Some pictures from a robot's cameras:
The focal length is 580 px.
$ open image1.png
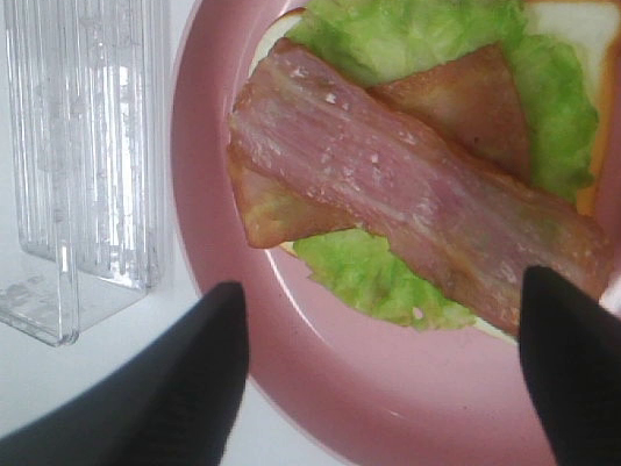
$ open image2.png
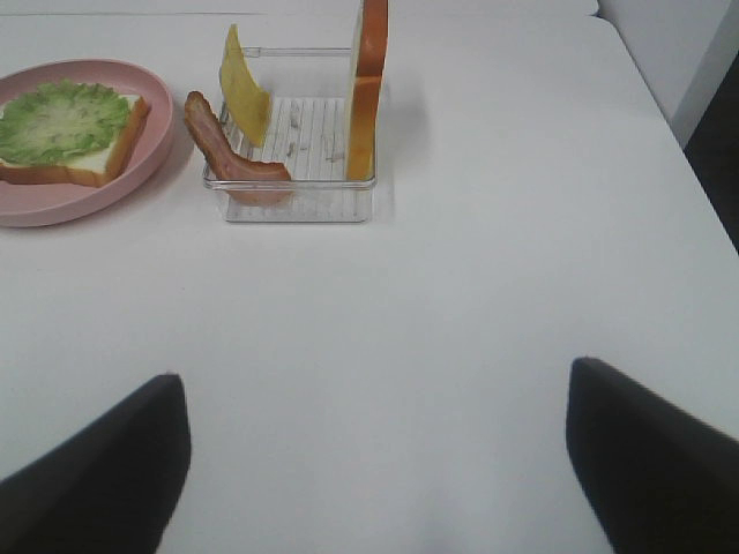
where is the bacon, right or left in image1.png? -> right
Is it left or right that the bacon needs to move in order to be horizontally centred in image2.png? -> right
